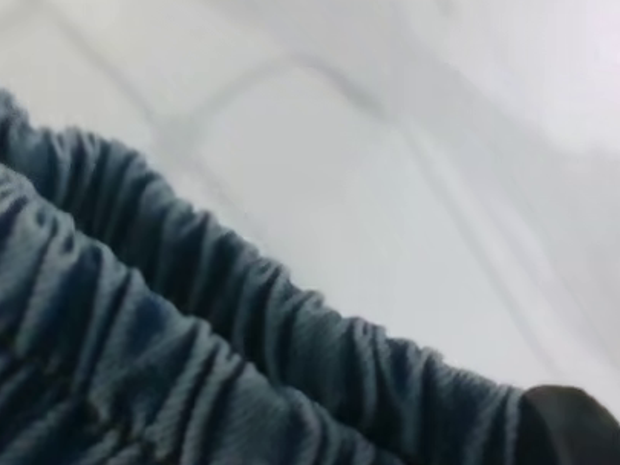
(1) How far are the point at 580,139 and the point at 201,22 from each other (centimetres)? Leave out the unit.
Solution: 22.2
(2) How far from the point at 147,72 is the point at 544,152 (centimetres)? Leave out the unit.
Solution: 21.7
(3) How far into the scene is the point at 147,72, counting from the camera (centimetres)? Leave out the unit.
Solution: 36.5
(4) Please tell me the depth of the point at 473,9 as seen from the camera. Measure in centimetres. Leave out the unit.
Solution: 48.0
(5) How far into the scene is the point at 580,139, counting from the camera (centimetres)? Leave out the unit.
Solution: 50.1
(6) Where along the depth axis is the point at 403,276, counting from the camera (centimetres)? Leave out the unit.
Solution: 41.1
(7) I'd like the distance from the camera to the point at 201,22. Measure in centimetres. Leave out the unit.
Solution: 38.6
